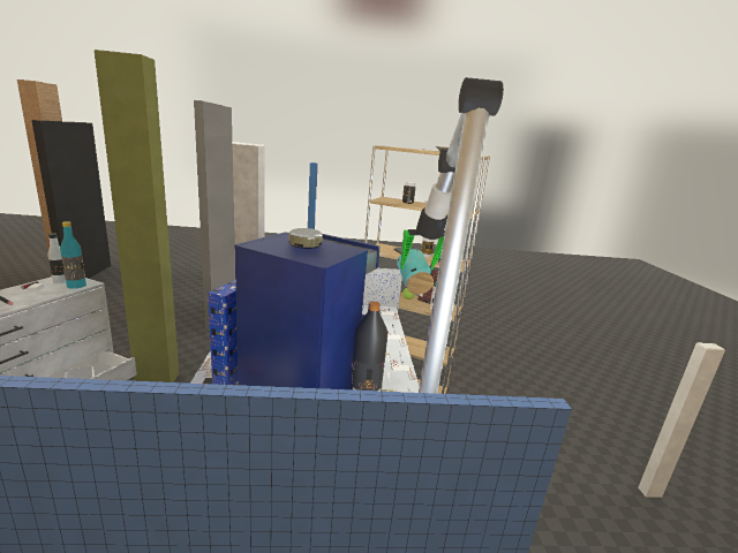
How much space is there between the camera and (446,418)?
0.475 m

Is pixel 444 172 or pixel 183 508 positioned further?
pixel 444 172

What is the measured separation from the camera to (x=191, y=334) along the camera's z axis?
8.799ft

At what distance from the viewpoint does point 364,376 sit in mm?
1068

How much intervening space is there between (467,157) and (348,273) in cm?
42.0

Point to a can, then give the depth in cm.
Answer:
(306, 237), 100.3 cm

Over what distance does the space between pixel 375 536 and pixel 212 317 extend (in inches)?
29.25

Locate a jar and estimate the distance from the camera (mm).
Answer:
[416, 272], 1116 mm

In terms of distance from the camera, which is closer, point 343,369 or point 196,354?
point 343,369

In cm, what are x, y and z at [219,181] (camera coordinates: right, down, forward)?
(-99.9, -63.7, 269.0)

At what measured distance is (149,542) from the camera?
514 millimetres

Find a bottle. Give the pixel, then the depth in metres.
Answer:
[369, 350], 1.043 metres

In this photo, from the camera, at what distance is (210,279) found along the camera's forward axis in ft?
8.652

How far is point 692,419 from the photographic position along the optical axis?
1.590 meters

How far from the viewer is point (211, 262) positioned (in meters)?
2.629

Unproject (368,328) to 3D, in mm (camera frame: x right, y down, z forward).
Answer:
(-1, 135, 1035)

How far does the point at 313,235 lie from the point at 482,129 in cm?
49.6

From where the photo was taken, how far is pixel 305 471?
0.490 metres

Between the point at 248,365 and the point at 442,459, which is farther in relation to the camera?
the point at 248,365

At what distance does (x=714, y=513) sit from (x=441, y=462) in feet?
6.368
